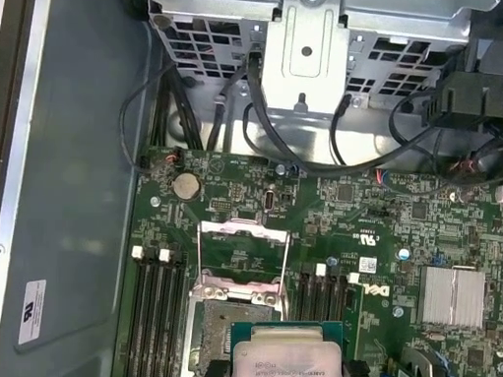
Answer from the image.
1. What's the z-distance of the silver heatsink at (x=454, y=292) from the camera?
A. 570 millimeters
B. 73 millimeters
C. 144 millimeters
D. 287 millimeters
D.
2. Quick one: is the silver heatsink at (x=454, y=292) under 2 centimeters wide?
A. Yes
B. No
B.
